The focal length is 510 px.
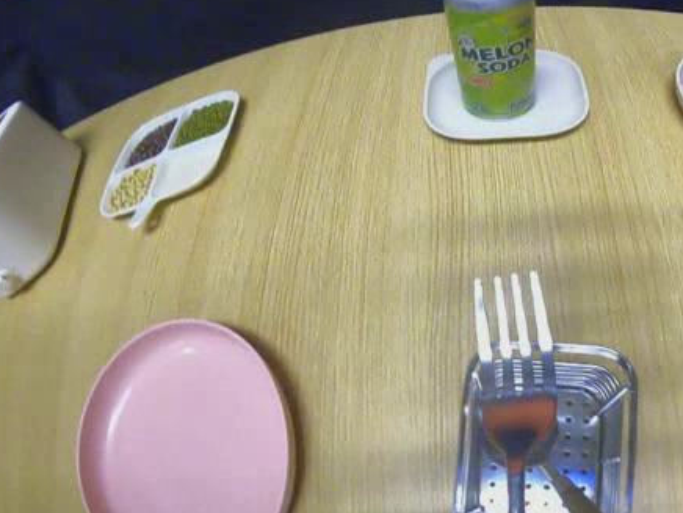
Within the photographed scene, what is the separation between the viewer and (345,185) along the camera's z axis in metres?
0.42

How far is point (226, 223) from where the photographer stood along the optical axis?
453 millimetres

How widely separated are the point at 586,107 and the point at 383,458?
1.124 ft

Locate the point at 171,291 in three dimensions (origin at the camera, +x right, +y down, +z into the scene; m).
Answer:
(-0.150, 0.024, 0.437)

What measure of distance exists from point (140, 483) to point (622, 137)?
480 mm

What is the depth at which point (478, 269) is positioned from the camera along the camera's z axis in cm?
33.4

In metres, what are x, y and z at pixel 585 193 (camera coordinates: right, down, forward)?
(0.166, -0.058, 0.337)

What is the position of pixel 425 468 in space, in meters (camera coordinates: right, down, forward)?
(0.046, 0.143, 0.278)

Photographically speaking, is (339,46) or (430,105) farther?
(339,46)

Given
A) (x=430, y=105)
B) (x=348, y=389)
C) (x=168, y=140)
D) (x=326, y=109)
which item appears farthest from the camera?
(x=168, y=140)

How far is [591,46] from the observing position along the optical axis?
17.08 inches

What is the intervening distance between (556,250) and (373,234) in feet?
0.44

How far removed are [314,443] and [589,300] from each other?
0.21 metres

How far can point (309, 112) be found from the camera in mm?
502

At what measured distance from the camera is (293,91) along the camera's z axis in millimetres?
534

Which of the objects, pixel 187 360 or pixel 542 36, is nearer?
pixel 187 360

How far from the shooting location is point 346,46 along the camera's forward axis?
562 mm

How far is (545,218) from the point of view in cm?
33.6

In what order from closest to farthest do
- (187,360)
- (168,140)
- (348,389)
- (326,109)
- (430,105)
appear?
(348,389)
(187,360)
(430,105)
(326,109)
(168,140)

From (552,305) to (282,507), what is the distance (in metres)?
0.22

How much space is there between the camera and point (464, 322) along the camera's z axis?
31.8 centimetres

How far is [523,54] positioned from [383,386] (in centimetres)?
28.7

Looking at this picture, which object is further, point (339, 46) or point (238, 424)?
point (339, 46)
